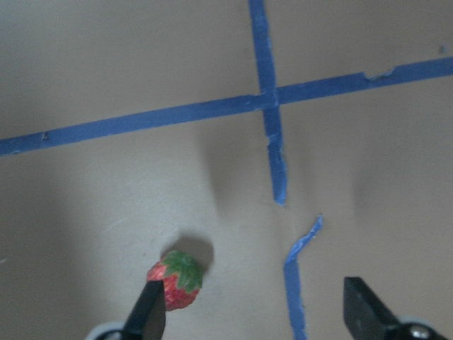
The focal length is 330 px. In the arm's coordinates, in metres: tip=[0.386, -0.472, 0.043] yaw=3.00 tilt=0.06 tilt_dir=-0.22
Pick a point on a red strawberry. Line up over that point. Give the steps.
Red strawberry: at (180, 272)
Spot straight below the gripper: (252, 256)
Offset right in the picture ≈ -0.041 m
Offset up in the picture ≈ -0.001 m
Picture right, in the arm's axes = (cos(yaw), sin(yaw)) = (cos(3.00), sin(3.00)) = (-0.990, 0.141)
Picture up, in the arm's axes = (-sin(yaw), cos(yaw)) = (-0.141, -0.990)
Move = offset right × picture right + offset up × picture up = -0.041 × (-0.990, 0.141) + (-0.001) × (-0.141, -0.990) = (0.041, -0.005) m
Goal = tip + move = (0.386, -0.472) + (0.041, -0.005) = (0.427, -0.477) m
Length of the move = √(0.041² + (-0.005)²) = 0.041 m
Lined up before the move (within 0.02 m)? 0.041 ≥ 0.02, so no
